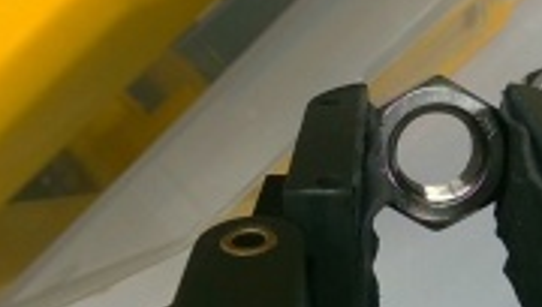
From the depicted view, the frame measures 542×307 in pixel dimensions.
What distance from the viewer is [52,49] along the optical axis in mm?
67

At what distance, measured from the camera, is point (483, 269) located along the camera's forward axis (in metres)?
0.353

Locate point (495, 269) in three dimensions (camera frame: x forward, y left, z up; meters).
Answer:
(0.352, -0.127, -0.066)

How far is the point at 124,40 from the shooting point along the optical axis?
72 millimetres

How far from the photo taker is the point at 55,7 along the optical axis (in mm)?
65

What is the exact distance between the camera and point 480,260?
0.354 meters

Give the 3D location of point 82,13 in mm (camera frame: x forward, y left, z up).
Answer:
(66, 17, 13)

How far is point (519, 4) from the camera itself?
349 mm

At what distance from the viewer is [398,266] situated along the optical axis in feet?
1.199

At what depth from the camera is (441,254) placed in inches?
14.15

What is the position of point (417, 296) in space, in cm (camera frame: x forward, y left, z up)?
(36.3, -8.4, -8.2)

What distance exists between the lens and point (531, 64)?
347mm
